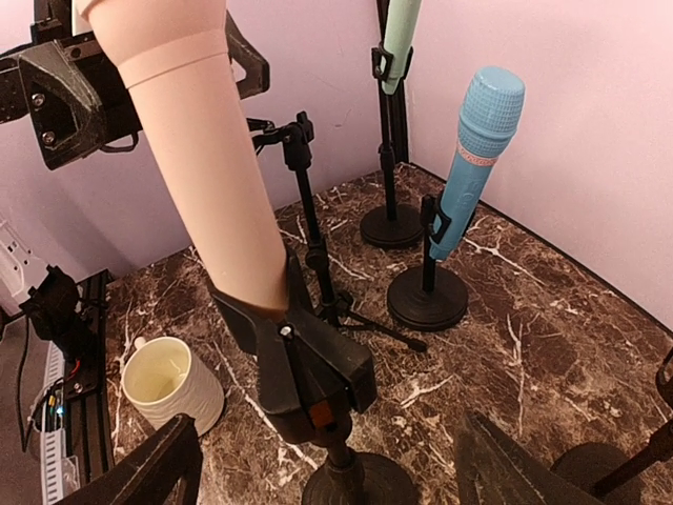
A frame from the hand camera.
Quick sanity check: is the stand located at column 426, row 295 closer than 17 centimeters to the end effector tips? no
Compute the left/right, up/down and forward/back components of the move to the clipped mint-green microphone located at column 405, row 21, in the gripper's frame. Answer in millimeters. right 84 millimeters; up 173 millimeters; forward 346 millimeters
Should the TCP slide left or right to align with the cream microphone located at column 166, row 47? left
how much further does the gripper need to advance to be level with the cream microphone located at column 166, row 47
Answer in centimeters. ~3.9 centimeters
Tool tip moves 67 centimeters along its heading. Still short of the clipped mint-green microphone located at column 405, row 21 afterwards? no
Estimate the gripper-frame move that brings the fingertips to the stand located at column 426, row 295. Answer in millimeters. right 130 millimeters; down 163 millimeters; forward 334 millimeters
